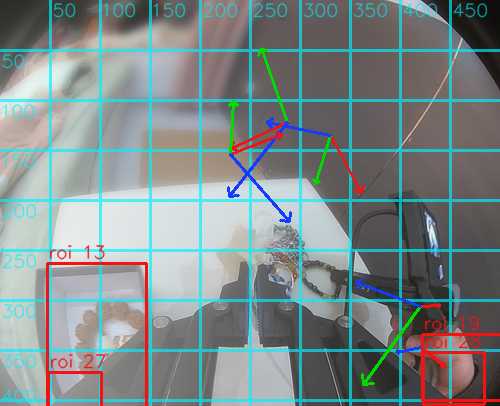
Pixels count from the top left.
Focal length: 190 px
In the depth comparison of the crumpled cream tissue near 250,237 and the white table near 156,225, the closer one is the crumpled cream tissue.
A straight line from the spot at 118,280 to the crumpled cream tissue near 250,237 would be 11.6 centimeters long.
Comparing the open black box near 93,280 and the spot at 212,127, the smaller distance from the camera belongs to the open black box near 93,280.
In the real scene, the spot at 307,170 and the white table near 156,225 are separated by 74.0 centimeters, point to point.
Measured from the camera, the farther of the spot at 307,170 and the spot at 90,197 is the spot at 307,170.
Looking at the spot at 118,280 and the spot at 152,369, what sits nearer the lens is the spot at 152,369.
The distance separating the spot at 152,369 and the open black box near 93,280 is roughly 12.4 centimeters.
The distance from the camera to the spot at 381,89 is 43.6 centimeters.
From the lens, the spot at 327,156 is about 70.9 centimeters away.
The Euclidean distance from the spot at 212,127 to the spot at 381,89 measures 114.4 centimeters.
